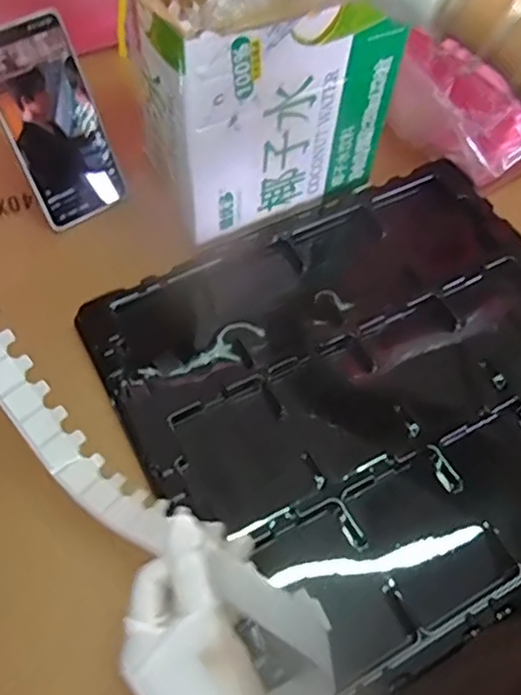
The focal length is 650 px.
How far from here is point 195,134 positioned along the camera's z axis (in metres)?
0.450

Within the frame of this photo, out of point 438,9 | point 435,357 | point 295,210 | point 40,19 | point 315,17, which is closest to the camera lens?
point 438,9

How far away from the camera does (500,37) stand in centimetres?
32.1

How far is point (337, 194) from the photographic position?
59.7cm

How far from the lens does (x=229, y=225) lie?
546mm

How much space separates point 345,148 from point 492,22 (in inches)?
9.00

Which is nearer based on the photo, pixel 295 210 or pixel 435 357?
pixel 295 210

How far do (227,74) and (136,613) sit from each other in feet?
1.080

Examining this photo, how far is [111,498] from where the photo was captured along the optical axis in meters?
0.417

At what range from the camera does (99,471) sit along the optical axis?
0.428m

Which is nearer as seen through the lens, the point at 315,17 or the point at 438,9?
the point at 438,9

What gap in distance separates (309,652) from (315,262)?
41.6 centimetres

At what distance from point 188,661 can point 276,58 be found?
14.40 inches

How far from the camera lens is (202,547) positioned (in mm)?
370

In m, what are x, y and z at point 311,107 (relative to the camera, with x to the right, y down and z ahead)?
(0.039, -0.181, 0.484)

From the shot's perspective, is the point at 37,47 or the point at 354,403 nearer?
the point at 37,47

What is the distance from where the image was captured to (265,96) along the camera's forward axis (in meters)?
0.451

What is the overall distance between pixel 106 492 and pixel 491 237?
0.384 m

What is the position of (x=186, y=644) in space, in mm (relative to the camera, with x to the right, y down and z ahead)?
(-37, 149, 336)

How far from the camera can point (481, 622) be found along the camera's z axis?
416 mm

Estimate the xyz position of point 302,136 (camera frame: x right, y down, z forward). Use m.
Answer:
(0.033, -0.167, 0.508)

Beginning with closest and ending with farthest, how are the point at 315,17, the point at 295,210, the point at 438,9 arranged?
the point at 438,9
the point at 315,17
the point at 295,210

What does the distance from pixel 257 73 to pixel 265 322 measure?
328 mm
